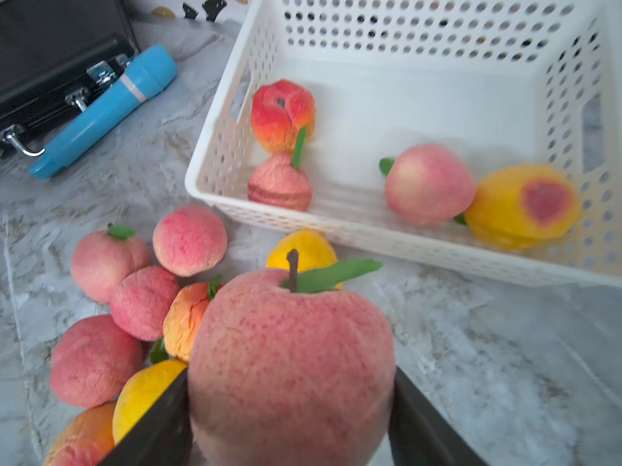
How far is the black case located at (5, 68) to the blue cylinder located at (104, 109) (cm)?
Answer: about 14.0 cm
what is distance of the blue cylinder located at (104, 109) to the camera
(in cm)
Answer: about 32.2 cm
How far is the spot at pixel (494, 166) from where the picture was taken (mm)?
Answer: about 292 mm
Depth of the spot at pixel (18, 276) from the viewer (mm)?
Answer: about 297 mm
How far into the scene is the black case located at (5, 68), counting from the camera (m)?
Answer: about 0.312 m
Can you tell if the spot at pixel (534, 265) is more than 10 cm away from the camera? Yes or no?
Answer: yes
